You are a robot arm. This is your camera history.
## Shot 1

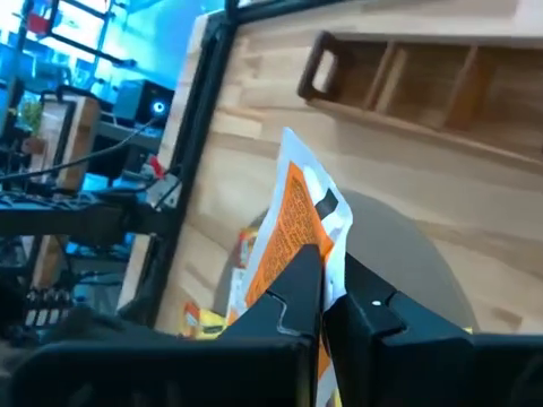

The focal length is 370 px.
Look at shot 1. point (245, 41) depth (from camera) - 604 millimetres
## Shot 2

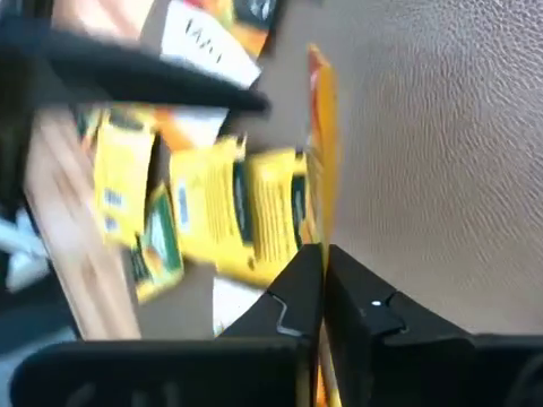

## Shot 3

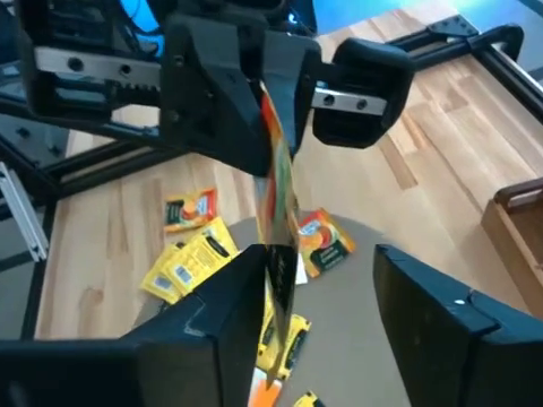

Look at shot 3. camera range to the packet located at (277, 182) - 110 millimetres
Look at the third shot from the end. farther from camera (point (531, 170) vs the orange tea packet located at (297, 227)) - point (531, 170)
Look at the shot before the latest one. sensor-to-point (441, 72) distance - 124 millimetres
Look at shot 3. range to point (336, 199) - 488 millimetres
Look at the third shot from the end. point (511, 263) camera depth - 258 millimetres
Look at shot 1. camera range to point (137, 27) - 4091 millimetres
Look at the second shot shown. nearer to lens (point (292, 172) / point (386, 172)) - point (386, 172)
